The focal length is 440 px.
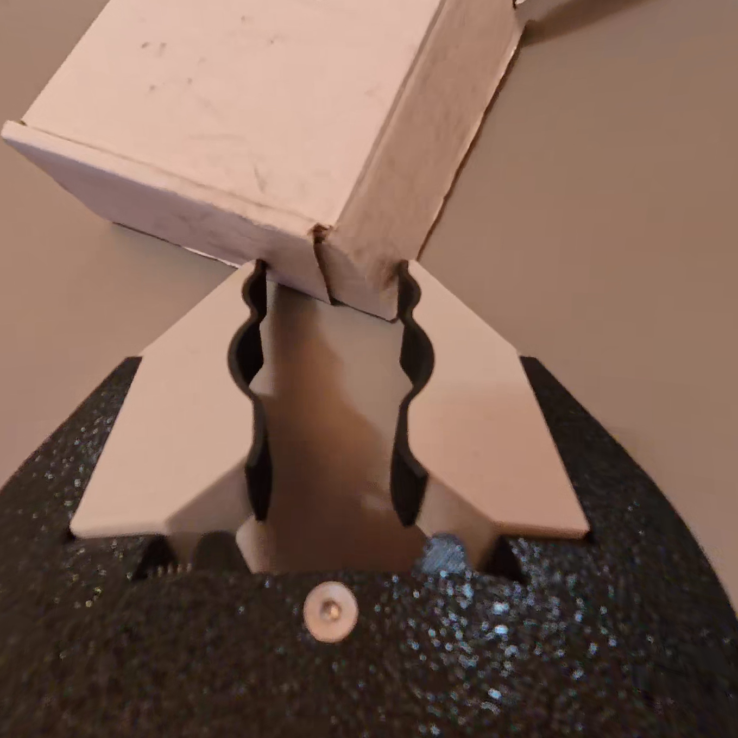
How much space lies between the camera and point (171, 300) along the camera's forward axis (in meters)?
0.16

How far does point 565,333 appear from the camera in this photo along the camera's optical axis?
156 millimetres

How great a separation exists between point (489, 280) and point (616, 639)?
0.398 ft

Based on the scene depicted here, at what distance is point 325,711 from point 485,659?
0.02m

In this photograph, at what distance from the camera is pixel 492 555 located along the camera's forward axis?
7.0cm

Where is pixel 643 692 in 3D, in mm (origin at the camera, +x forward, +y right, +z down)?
(52, 27, 32)

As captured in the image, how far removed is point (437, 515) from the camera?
75 millimetres

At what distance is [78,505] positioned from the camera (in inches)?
2.56

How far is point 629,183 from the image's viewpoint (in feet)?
0.55

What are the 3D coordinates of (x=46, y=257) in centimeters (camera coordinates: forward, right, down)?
(16.4, -13.3, -4.7)

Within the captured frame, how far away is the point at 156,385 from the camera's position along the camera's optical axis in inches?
3.32

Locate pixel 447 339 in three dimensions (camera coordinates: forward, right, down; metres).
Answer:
(0.101, 0.017, -0.008)

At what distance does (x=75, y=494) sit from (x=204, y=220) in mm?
84

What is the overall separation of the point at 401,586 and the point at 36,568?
0.05 meters

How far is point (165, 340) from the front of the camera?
0.10 meters

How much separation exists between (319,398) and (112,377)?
0.252 feet

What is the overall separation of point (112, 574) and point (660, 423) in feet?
0.51

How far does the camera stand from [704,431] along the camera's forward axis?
0.15 metres
